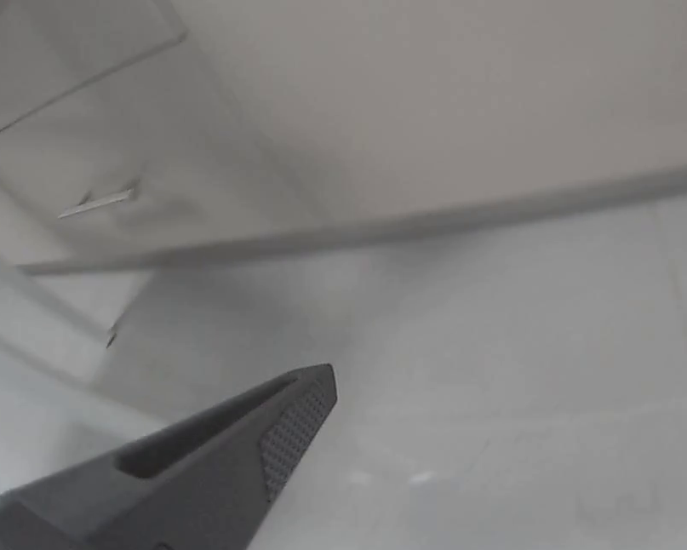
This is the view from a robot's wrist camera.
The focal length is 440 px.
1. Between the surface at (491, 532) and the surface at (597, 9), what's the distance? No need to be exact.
41 cm
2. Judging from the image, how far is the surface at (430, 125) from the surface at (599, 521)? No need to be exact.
34 cm
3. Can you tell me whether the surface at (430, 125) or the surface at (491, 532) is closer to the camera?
The surface at (430, 125)
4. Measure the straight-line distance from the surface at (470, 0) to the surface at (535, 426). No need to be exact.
35 cm
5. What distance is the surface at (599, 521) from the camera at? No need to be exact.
31 cm
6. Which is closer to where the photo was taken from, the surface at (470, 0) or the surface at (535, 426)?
The surface at (470, 0)
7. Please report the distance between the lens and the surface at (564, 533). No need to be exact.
32 cm
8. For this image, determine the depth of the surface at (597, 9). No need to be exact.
19 cm
